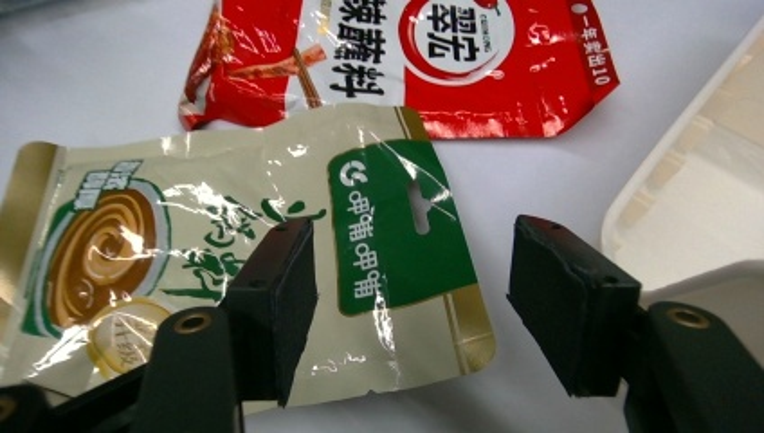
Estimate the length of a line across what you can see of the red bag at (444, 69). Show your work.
True size ≈ 20.3 cm
Edge pixels: (191, 69), (613, 69)
Size in the image = 613 - 191 = 422 px
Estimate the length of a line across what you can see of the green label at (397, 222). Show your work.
True size ≈ 4.8 cm
Edge pixels: (335, 238), (454, 208)
Size in the image = √((454 - 335)² + (238 - 208)²) = 123 px
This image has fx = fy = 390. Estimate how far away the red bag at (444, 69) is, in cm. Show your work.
Distance from the camera = focal length · true size / size in the image = 390 · 20.3 / 422 = 18.8 cm
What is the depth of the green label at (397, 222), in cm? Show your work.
Distance from the camera = focal length · true size / size in the image = 390 · 4.8 / 123 = 15.2 cm
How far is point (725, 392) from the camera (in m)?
0.048
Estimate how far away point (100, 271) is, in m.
0.138
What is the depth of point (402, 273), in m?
0.138
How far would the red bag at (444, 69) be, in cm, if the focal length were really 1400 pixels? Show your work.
Distance from the camera = focal length · true size / size in the image = 1400 · 20.3 / 422 = 67.3 cm
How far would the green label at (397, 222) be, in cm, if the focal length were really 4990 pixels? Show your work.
Distance from the camera = focal length · true size / size in the image = 4990 · 4.8 / 123 = 194.7 cm
